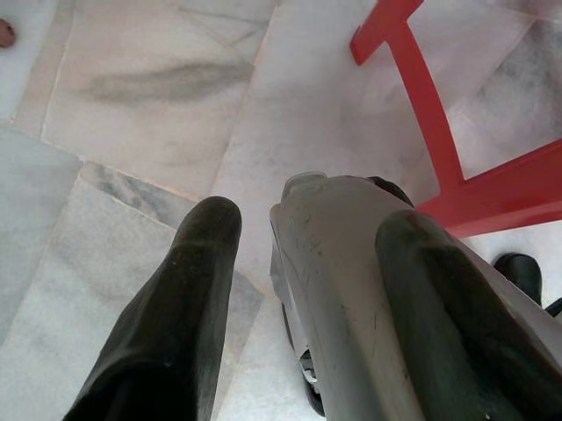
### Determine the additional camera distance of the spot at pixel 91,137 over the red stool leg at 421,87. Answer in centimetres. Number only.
14.7

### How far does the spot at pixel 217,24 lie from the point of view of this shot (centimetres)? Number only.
56.2

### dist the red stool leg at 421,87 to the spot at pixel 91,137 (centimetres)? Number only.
47.7

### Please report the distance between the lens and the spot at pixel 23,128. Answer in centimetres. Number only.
55.3

